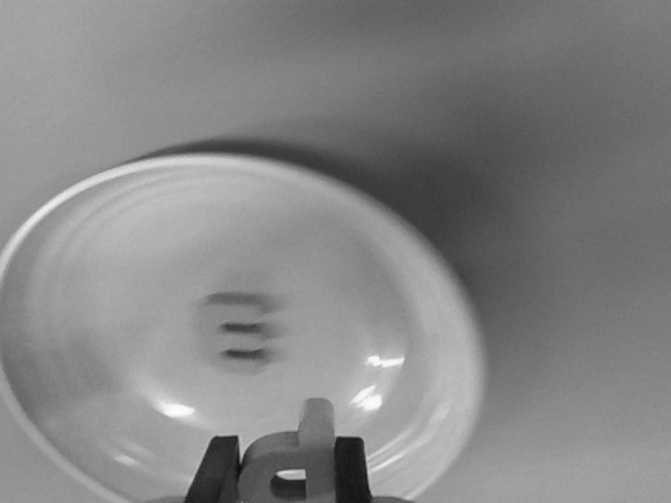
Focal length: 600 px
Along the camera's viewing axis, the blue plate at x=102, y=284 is 0.237 m out.
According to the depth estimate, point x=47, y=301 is 0.236 m from the camera.
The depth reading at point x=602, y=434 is 0.274 m.
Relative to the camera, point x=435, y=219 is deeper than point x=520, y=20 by 0.036 m.
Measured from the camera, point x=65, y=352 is 0.251 m away.
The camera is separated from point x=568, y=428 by 0.273 m.
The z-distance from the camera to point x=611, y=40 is 0.189 m.
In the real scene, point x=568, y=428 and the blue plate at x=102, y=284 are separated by 0.213 m, point to point.
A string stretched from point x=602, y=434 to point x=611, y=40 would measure 0.175 m.
